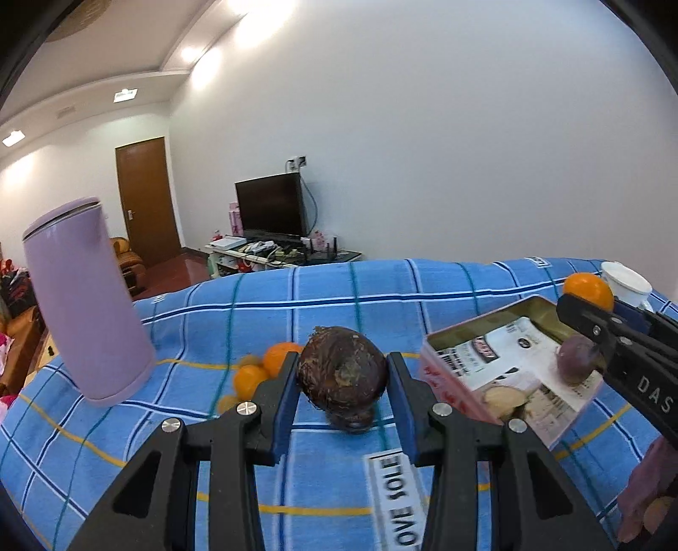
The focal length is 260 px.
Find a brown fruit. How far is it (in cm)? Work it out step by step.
Pixel: (342, 373)
Opposite edges: (297, 363), (383, 392)
Size in pixels = sqrt((383 - 297)^2 + (392 - 363)^2) = 91 px
Actual size ≈ 3.7 cm
Distance from the camera = focal length * actual size / size in pixels = 260 * 3.7 / 91 = 10.6 cm
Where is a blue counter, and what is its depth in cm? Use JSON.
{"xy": [339, 292], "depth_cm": 32.0}
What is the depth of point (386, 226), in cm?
144.6
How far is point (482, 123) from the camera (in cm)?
88.2
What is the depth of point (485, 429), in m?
0.067
